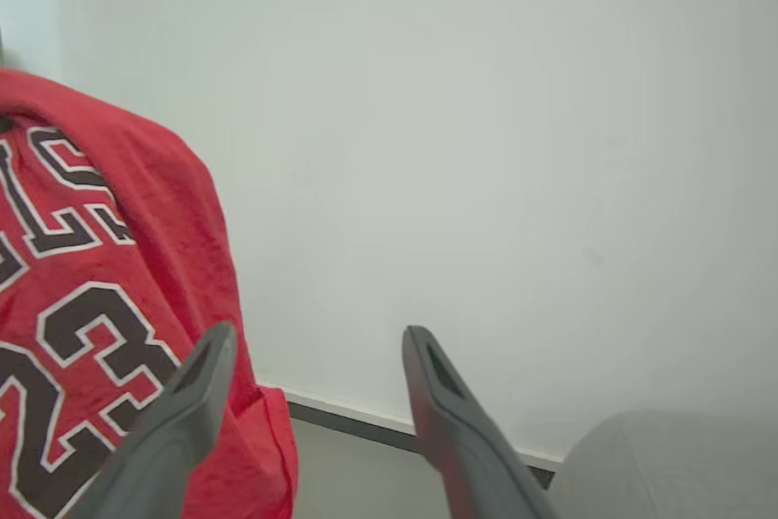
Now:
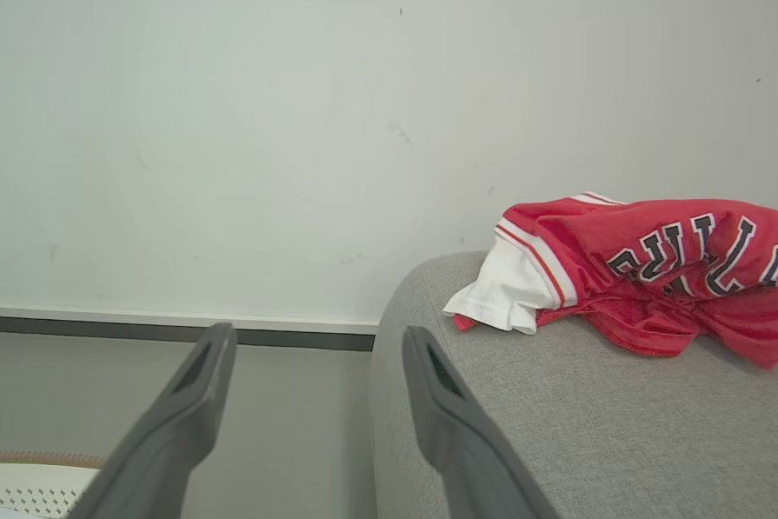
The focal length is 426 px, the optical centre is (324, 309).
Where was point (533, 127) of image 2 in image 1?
[755, 258]
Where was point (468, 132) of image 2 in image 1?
[671, 258]
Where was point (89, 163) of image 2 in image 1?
[278, 258]
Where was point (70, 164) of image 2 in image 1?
[262, 257]
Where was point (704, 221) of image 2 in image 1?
out of view
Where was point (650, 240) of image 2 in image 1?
out of view
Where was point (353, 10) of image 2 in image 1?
[550, 137]
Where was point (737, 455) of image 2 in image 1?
out of view
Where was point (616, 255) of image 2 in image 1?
out of view
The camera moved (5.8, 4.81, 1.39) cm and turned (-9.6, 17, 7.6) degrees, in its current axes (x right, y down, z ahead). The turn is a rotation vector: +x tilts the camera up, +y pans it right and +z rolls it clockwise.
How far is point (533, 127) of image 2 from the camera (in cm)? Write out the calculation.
Match in image 1: (755, 258)
Lens distortion: too large to triangulate
Depth by eye ≈ 65.9 cm
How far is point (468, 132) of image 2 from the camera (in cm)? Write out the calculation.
Match in image 1: (671, 258)
Lens distortion: too large to triangulate
Depth by eye ≈ 66.7 cm
